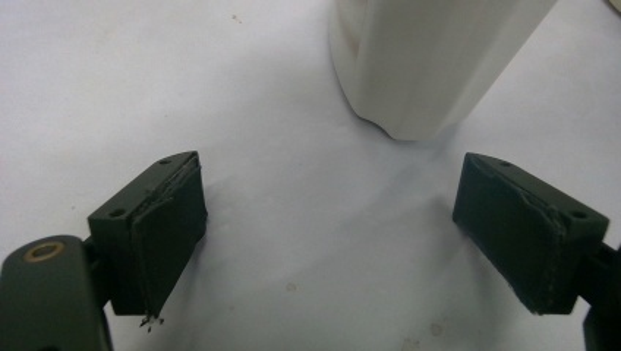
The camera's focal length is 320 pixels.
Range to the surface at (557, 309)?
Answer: I'd say 0.064 meters.
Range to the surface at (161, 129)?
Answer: I'd say 0.115 meters.
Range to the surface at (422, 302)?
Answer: I'd say 0.094 meters.
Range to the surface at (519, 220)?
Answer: I'd say 0.069 meters.
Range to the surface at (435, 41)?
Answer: I'd say 0.076 meters.
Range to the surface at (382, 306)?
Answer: I'd say 0.093 meters.
